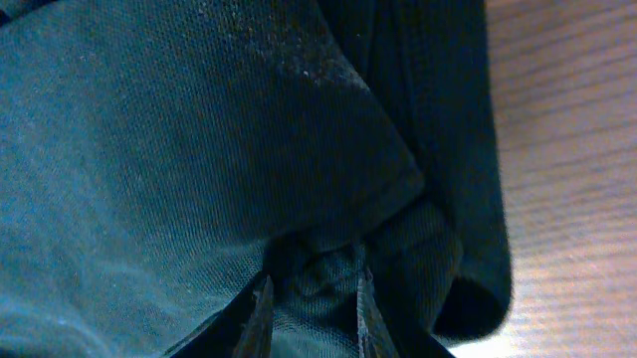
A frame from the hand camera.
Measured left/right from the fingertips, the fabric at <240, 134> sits 0.7 inches left.
